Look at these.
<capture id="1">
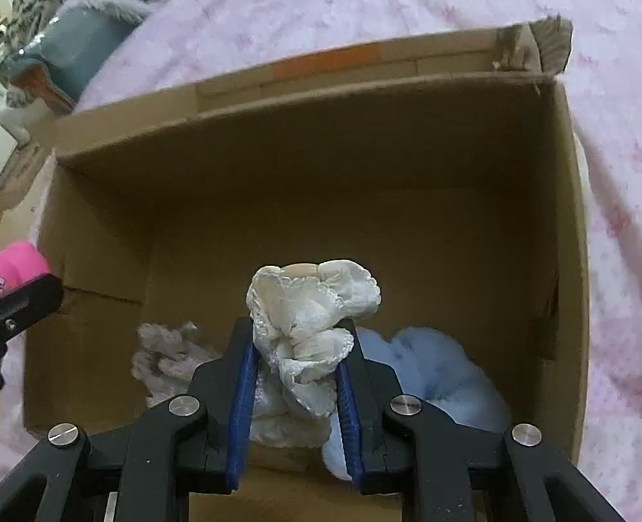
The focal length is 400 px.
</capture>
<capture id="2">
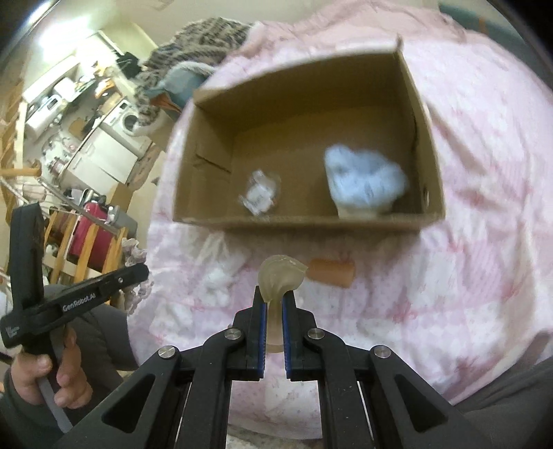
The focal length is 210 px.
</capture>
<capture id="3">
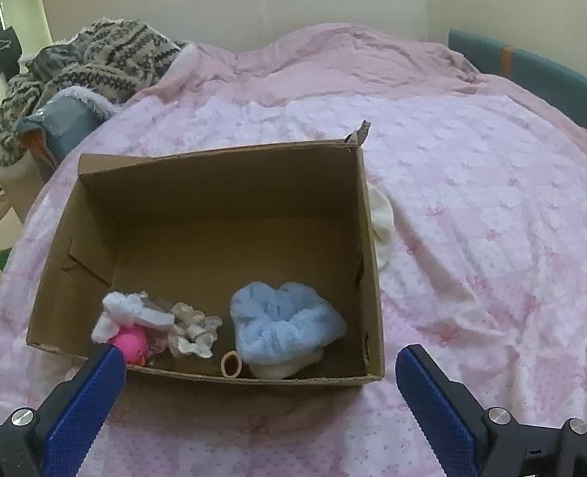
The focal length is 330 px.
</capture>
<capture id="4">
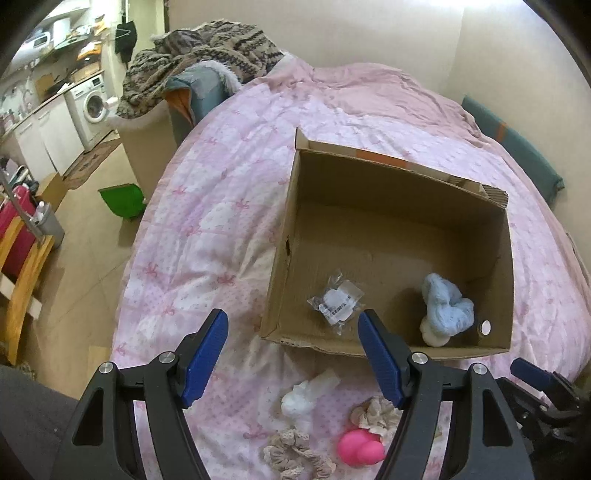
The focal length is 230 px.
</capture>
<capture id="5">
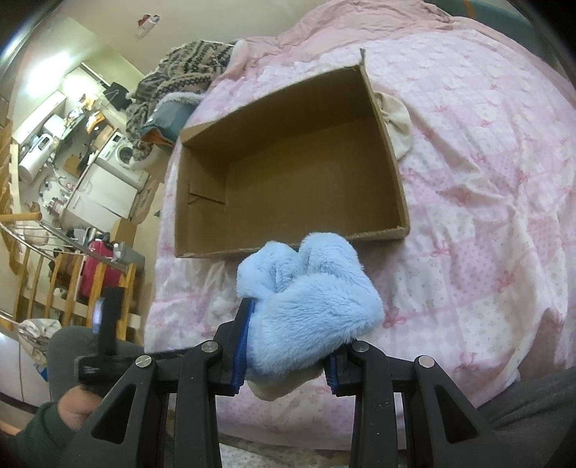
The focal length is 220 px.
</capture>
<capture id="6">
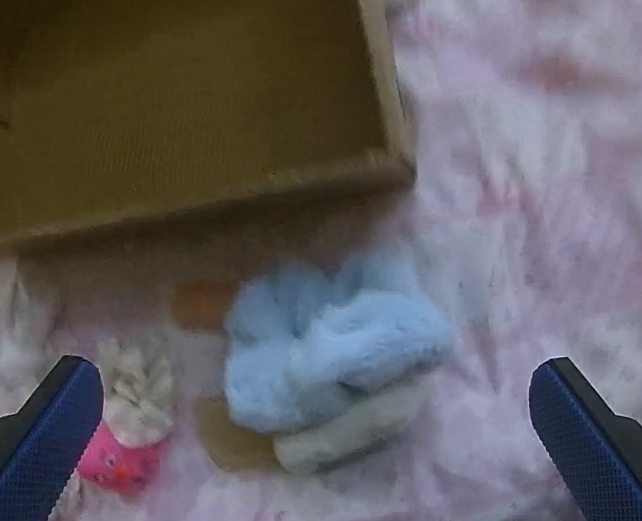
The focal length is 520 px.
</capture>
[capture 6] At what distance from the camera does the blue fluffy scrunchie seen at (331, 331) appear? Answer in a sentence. It's 16.8 cm away.
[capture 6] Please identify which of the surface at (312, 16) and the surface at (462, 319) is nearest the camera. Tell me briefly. The surface at (462, 319), I think.
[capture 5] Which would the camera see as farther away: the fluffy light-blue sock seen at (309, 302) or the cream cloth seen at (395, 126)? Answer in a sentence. I think the cream cloth.
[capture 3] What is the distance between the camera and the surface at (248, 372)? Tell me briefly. 26.3 cm from the camera.
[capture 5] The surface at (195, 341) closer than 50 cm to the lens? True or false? true
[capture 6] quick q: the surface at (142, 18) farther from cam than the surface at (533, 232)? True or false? true
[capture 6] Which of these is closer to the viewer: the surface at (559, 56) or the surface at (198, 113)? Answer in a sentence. The surface at (559, 56) is in front.
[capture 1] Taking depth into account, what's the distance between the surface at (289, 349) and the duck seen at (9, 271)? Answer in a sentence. The distance is about 14.5 cm.
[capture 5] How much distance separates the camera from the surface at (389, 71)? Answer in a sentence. That's 35.8 cm.
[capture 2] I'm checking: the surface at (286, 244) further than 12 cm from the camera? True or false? true
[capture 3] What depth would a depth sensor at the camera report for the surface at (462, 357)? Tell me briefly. 25.6 cm or so.
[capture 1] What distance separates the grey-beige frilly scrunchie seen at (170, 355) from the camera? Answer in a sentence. I'd say 24.0 cm.
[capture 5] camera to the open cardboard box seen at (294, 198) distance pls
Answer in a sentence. The depth is 30.8 cm.
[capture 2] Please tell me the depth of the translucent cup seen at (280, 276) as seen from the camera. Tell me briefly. Around 11.9 cm.
